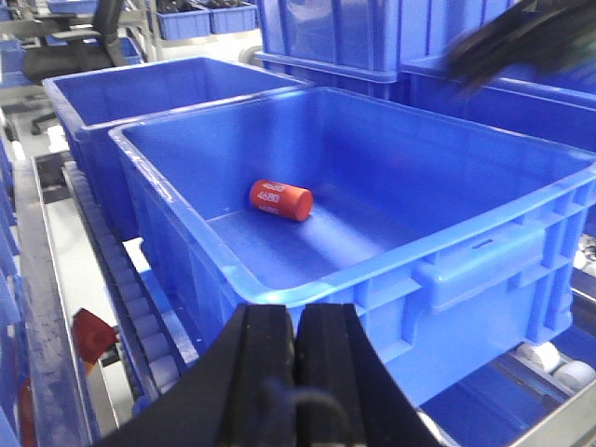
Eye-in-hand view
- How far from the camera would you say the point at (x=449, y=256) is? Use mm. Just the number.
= 286
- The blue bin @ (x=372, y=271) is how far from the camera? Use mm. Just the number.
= 254
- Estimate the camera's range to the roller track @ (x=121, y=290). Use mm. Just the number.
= 524
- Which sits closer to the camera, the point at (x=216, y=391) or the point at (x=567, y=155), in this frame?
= point at (x=216, y=391)
